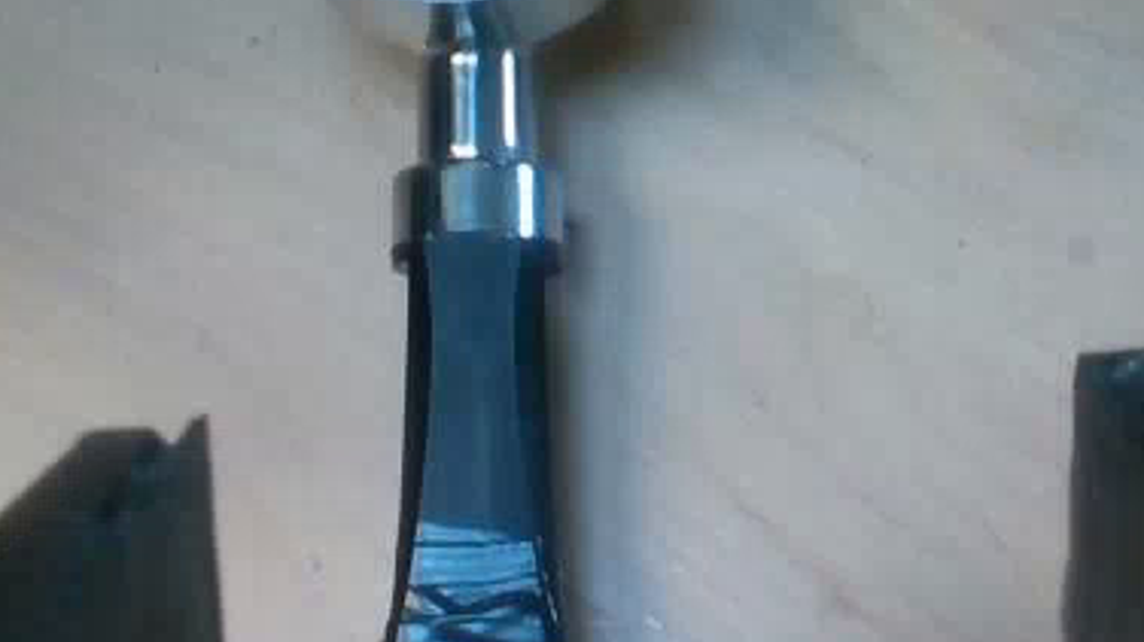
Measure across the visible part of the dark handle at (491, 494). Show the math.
Real size ≈ 2.1 cm
Edges: (403, 494), (549, 494)
Apparent size = 549 - 403 = 146 px
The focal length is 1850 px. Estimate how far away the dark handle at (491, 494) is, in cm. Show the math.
Distance from the camera = focal length · real size / apparent size = 1850 · 2.1 / 146 = 26.6 cm
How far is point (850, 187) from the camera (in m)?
0.313
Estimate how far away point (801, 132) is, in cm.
31.7
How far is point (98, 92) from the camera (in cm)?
32.5
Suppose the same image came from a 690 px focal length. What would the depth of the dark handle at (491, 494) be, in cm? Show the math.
Distance from the camera = focal length · real size / apparent size = 690 · 2.1 / 146 = 9.9 cm
